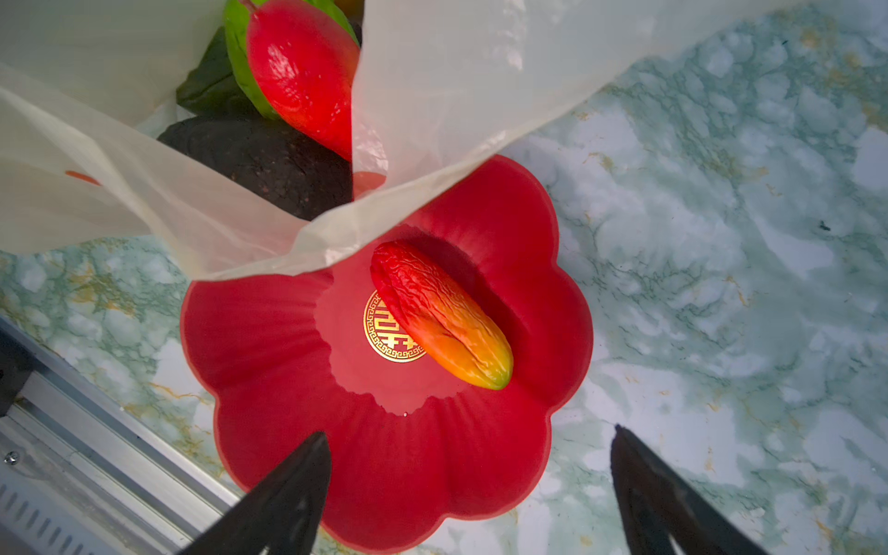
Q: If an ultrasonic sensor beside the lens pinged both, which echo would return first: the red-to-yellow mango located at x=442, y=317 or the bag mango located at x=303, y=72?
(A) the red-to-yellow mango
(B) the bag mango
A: (B)
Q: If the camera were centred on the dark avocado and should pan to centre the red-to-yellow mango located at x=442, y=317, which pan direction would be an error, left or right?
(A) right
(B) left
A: (B)
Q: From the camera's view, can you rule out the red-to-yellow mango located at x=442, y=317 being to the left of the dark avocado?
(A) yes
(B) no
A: (A)
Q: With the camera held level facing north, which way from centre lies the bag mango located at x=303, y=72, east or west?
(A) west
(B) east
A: (A)
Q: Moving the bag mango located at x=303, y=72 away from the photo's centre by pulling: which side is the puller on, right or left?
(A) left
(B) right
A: (A)
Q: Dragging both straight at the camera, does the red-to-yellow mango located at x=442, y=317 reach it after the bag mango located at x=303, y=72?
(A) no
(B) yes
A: (B)
